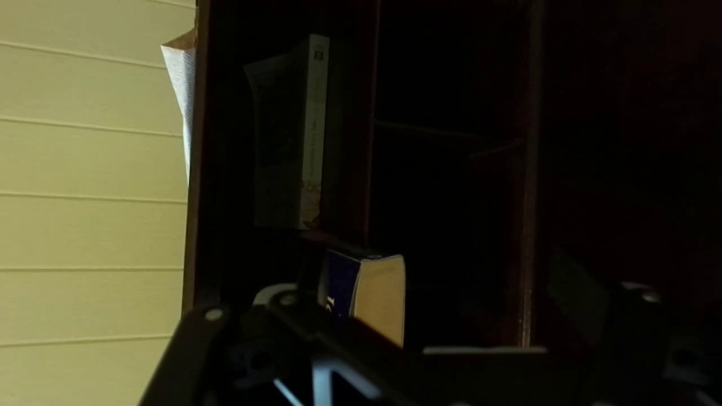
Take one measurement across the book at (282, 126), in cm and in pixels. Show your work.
Physical span ≈ 19.1 cm
Endpoints: (278, 227), (286, 53)
Span in the image = √((286 − 278)² + (227 − 53)²) = 174 px
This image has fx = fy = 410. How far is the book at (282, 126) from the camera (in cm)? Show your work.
Depth = focal length × physical span / span in the image = 410 × 19.1 / 174 = 45.0 cm
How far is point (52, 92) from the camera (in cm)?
45.9
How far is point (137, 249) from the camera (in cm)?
48.6
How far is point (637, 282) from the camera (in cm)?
25.3
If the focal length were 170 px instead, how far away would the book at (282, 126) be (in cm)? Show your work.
Depth = focal length × physical span / span in the image = 170 × 19.1 / 174 = 18.7 cm
